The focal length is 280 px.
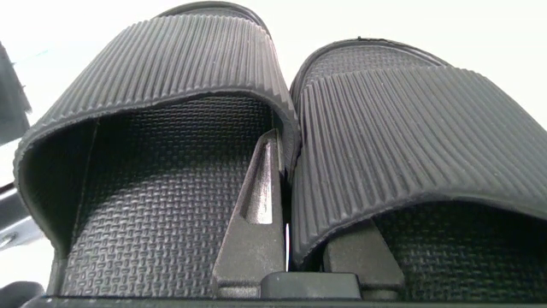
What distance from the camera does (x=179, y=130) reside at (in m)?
0.128

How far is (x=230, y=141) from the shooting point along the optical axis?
0.126 metres

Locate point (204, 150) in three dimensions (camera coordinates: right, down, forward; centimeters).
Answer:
(-3.0, -0.2, 12.4)

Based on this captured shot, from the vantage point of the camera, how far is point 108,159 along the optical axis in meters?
0.110

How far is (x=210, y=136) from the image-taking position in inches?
5.00

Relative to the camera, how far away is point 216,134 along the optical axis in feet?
0.417

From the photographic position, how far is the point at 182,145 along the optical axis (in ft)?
0.410

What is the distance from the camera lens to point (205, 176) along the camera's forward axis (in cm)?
11.2

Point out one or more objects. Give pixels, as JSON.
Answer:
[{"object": "black slippers", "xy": [162, 94]}]

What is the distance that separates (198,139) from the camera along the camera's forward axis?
126mm
